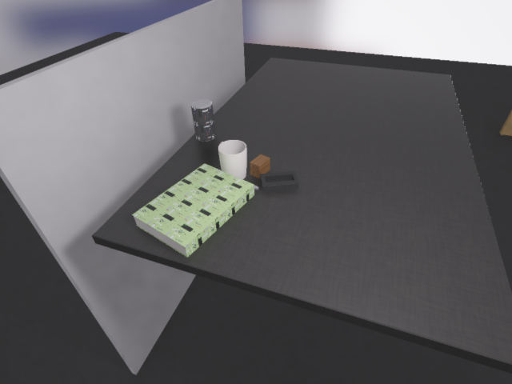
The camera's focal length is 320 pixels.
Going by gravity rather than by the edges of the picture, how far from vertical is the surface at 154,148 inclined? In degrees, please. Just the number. 0
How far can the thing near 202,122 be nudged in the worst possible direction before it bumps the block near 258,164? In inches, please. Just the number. 8.5
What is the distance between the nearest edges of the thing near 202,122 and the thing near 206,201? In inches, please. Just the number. 6.8
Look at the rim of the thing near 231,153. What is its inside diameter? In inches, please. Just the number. 2.8
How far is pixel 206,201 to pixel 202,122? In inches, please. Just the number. 13.1
